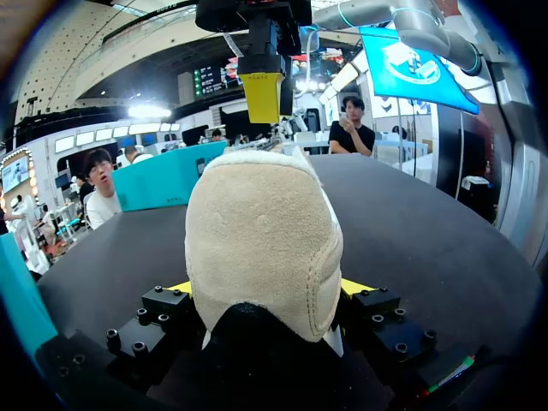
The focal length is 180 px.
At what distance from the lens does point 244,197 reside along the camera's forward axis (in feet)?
0.22

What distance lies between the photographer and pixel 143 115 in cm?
432.7

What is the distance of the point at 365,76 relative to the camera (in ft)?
11.68

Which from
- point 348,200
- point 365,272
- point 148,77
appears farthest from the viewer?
point 148,77

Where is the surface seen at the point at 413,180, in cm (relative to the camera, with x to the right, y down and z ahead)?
(40.9, -8.6, 40.1)

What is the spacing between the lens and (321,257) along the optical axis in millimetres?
64

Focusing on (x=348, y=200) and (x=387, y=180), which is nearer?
(x=348, y=200)

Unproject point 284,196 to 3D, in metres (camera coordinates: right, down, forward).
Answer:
(0.004, -0.005, 0.065)

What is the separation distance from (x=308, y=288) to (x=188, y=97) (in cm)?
689.9

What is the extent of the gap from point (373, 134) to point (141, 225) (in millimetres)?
1876

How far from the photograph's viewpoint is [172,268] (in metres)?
0.19

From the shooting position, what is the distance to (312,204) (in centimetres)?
6.6

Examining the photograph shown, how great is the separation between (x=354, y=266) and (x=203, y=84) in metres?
6.65

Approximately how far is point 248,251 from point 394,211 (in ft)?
0.95

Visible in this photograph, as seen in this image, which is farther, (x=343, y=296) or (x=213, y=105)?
(x=213, y=105)

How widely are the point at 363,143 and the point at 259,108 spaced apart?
1669 millimetres

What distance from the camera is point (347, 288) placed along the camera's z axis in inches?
3.55

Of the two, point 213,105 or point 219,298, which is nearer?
point 219,298

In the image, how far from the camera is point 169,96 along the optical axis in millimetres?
4736

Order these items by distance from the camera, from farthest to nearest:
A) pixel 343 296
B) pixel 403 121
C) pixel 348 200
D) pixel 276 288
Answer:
pixel 403 121 → pixel 348 200 → pixel 343 296 → pixel 276 288

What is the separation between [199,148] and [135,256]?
1.161 ft

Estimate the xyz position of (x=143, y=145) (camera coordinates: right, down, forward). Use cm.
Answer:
(-424.5, -213.5, 459.0)

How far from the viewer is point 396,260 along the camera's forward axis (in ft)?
0.51
